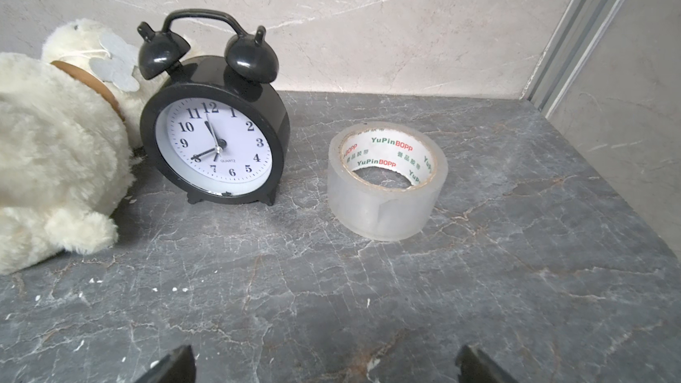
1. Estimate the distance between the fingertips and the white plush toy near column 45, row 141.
19.9 cm
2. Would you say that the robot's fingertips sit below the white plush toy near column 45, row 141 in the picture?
yes
